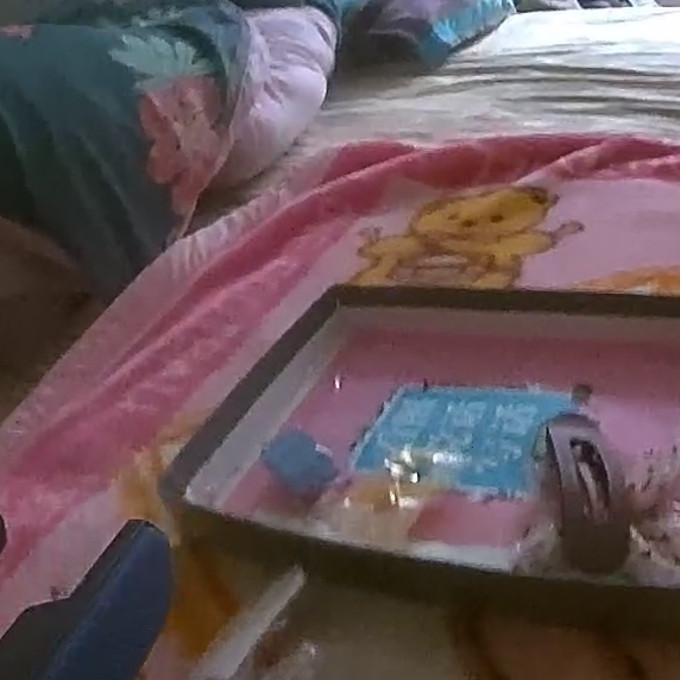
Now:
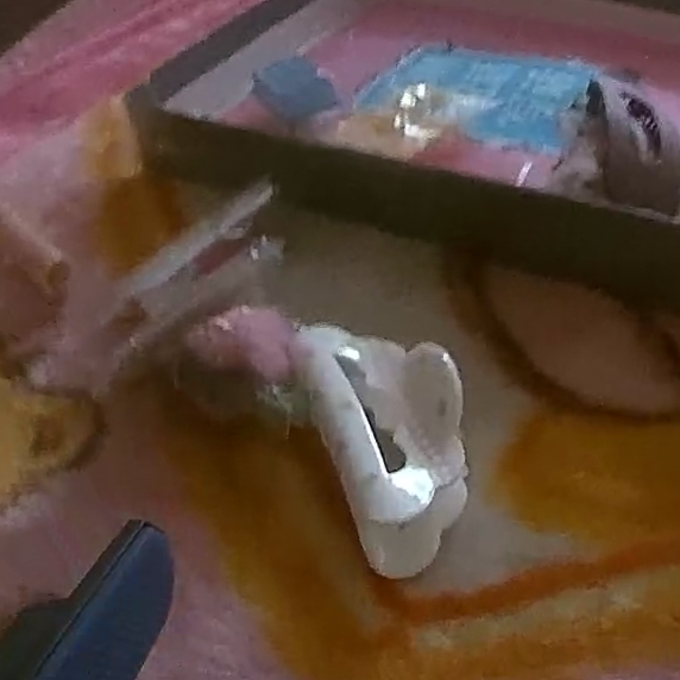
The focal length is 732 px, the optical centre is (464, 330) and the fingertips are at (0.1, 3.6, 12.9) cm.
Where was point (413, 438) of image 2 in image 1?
out of view
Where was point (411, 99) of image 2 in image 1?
[400, 467]
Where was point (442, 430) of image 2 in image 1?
out of view
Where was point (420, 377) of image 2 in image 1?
out of view
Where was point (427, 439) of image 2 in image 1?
out of view
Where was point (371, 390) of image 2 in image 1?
out of view
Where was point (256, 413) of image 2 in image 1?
out of view
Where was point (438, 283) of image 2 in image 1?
[446, 643]
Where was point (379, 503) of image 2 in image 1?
out of view
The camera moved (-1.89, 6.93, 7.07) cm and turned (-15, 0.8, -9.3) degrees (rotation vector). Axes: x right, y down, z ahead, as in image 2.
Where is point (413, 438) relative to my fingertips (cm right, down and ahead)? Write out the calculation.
In image 1: out of view, so can't triangulate
Estimated depth ~ 18.6 cm
Right of the camera = (x - centre x) * depth / focal length = (413 - 464) * 18.6 / 732 = -1.3 cm
Down from the camera = (y - centre y) * depth / focal length = (438 - 330) * 18.6 / 732 = 2.7 cm
From the fingertips = (right, down, depth) - fingertips = (-1.3, 2.7, 18.6) - (0.1, 3.6, 12.9) = (-1.4, -0.9, 5.7) cm
Between the fingers? no
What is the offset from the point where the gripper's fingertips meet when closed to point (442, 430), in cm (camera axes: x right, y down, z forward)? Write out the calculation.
In image 1: out of view, so can't triangulate
Estimated depth ~ 18.5 cm
Right of the camera = (x - centre x) * depth / focal length = (442 - 464) * 18.5 / 732 = -0.6 cm
Down from the camera = (y - centre y) * depth / focal length = (430 - 330) * 18.5 / 732 = 2.5 cm
From the fingertips = (right, down, depth) - fingertips = (-0.6, 2.5, 18.5) - (0.1, 3.6, 12.9) = (-0.7, -1.1, 5.6) cm
Between the fingers? no
